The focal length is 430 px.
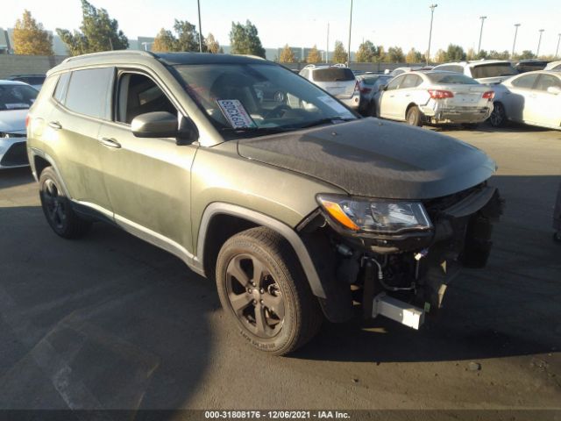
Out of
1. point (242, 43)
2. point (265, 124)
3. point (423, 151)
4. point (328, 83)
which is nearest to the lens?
point (423, 151)

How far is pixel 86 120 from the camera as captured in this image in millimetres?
3932

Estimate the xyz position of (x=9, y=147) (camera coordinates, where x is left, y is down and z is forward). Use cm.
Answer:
(478, -110, 759)

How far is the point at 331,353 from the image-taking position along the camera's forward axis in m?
2.82

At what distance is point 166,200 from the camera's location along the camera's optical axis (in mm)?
3143

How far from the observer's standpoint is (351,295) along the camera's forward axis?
2.52 meters

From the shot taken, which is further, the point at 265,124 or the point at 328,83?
the point at 328,83

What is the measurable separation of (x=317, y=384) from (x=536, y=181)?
221 inches

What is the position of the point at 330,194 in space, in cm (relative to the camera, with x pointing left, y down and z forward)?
(-27, -9, 227)

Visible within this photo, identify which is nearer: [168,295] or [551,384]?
[551,384]

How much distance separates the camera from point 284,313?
102 inches

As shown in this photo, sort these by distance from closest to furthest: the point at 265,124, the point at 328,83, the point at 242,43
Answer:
the point at 265,124
the point at 328,83
the point at 242,43

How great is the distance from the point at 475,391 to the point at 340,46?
65.8 meters

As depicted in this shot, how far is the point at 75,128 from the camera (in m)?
4.03

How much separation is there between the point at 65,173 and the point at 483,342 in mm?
3984

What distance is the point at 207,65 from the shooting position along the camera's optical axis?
347 cm

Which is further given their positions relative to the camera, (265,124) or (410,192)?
(265,124)

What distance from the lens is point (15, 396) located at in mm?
2508

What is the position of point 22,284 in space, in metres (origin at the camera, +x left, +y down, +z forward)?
(2.31, 0.66, 3.86)

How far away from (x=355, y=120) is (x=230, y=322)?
1.87 meters

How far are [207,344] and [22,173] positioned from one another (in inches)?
288

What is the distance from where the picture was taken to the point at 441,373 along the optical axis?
2.61 metres

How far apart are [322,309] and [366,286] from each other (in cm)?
31
